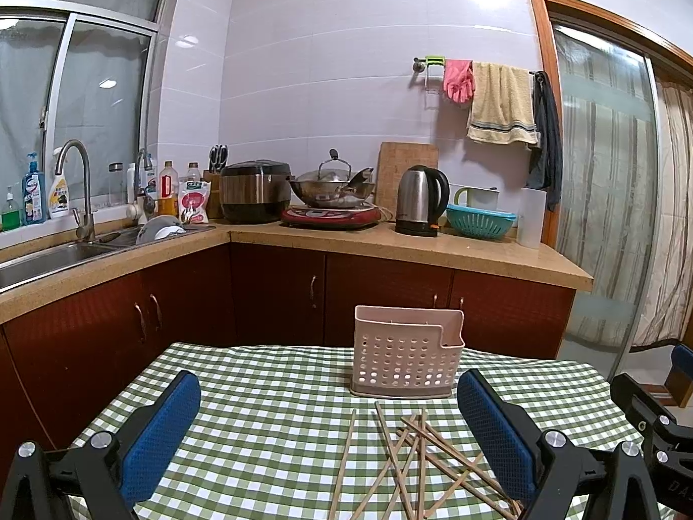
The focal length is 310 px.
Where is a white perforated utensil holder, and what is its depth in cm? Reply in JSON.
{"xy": [406, 351], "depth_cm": 47.5}
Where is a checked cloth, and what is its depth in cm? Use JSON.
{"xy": [238, 508], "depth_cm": 28.7}
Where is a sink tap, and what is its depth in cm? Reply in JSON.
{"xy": [84, 232], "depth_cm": 82.8}
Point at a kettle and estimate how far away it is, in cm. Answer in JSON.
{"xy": [423, 194], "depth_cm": 94.4}
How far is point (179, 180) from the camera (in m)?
1.176
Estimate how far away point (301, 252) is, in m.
0.934
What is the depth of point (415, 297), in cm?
84.2
